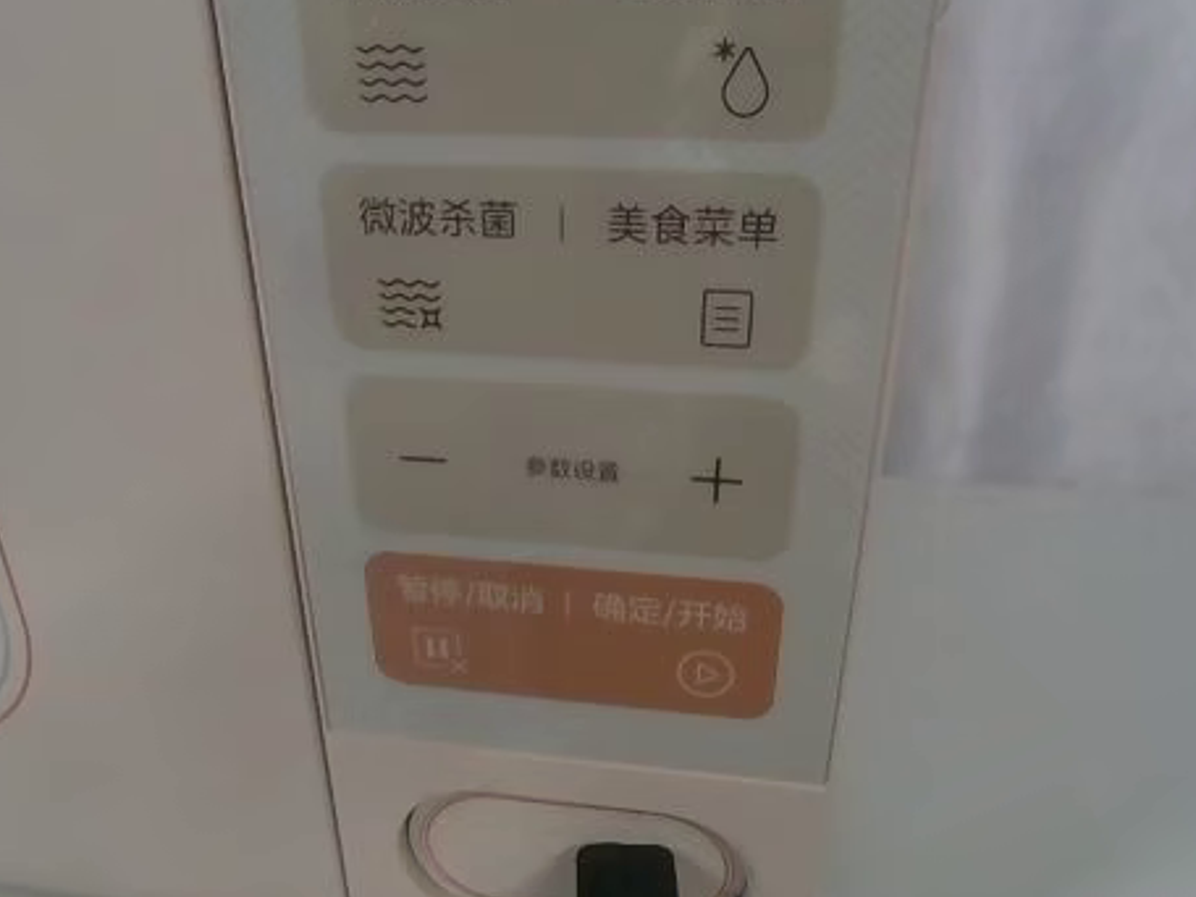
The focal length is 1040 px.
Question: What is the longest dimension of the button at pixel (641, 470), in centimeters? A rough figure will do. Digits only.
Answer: 6

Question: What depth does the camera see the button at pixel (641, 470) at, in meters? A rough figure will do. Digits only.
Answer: 0.13

